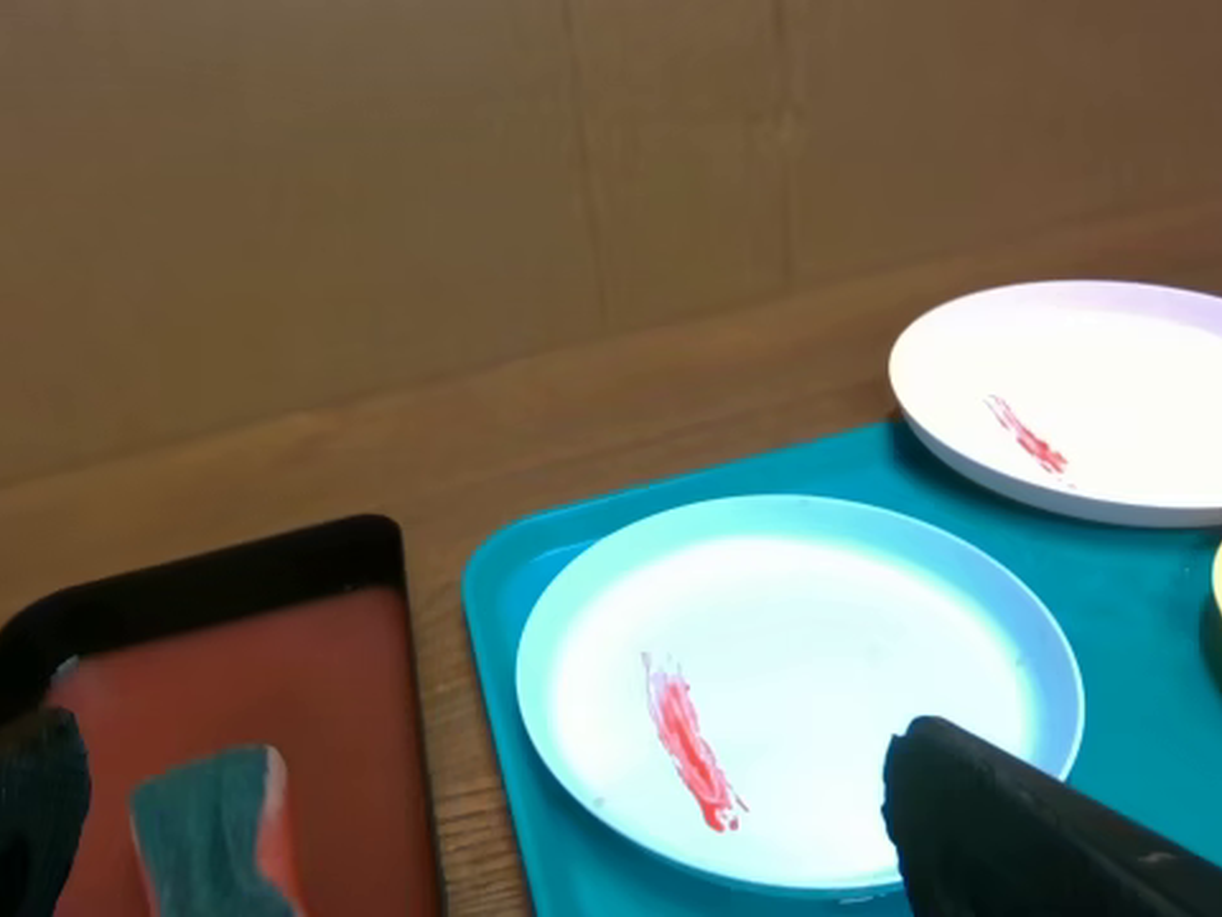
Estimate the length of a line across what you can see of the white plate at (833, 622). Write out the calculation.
Physical span: about 18.2 cm
Edge pixels: (519, 644), (1078, 745)
Apparent span = sqrt((1078 - 519)^2 + (745 - 644)^2) = 568 px
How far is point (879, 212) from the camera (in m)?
0.622
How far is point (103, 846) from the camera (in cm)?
30.1
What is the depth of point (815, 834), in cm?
25.2
